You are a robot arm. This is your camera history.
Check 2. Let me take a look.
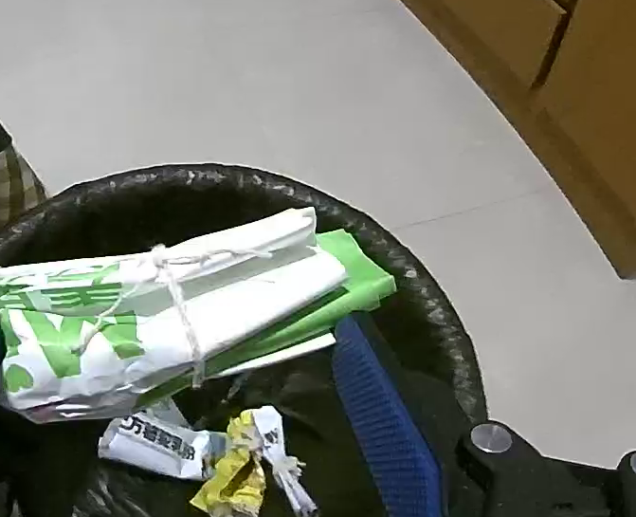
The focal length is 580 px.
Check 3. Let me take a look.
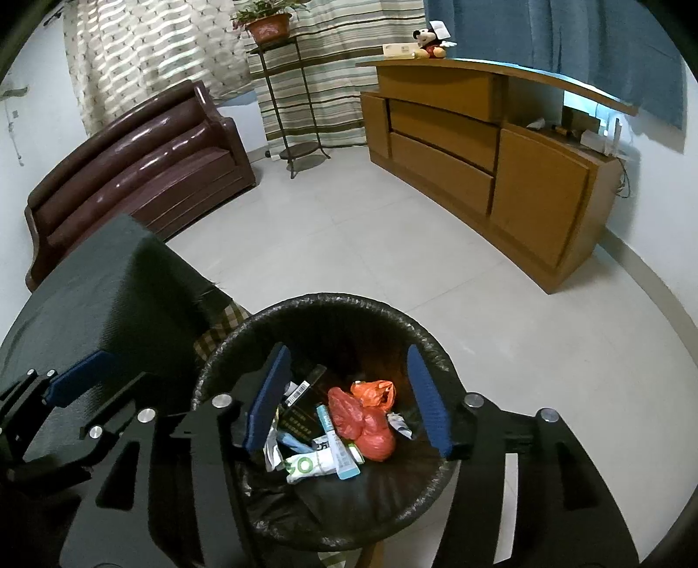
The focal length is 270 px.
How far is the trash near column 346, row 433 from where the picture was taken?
25.6cm.
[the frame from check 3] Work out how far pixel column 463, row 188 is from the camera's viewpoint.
93.6cm.
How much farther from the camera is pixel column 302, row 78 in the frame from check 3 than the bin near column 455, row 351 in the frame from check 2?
116.0cm.
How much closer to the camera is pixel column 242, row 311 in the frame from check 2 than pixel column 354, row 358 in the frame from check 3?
20.1cm.
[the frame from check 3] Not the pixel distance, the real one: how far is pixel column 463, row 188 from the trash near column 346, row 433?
96.8cm.
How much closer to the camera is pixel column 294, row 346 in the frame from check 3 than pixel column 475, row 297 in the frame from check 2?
57.2cm.
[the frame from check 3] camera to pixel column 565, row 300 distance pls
71.3cm.
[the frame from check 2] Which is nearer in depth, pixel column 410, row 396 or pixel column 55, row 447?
Pixel column 410, row 396.
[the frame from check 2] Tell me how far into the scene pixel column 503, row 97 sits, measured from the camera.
107.9cm.
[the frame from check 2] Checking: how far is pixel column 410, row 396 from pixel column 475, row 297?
80.0cm.
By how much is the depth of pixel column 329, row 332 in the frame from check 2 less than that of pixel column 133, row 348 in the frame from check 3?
6.2cm.
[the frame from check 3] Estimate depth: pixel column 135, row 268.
22.8cm.
